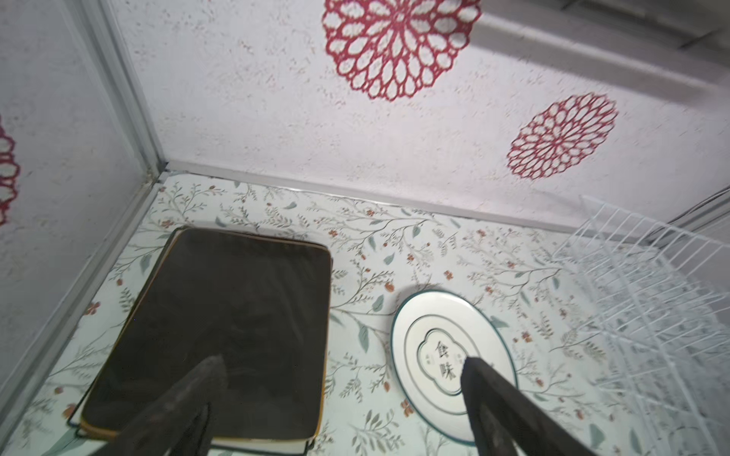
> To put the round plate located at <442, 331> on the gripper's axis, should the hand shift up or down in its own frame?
down
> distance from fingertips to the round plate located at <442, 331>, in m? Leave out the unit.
0.337
